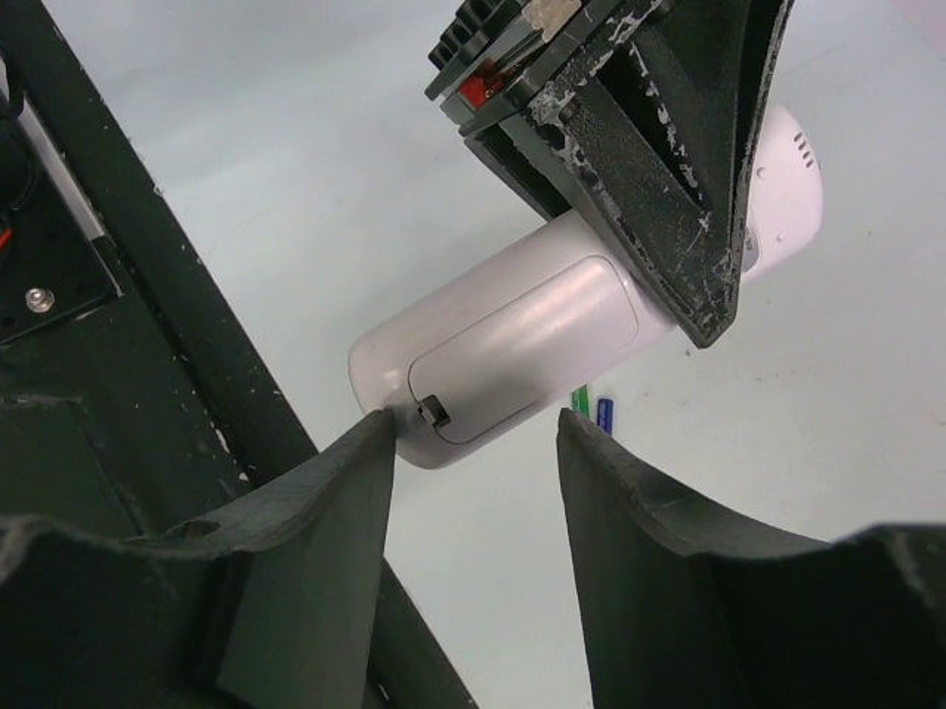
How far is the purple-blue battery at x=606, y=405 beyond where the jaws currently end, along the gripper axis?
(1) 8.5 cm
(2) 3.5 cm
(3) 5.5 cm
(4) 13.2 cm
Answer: (4)
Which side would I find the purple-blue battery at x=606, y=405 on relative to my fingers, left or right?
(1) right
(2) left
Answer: (1)
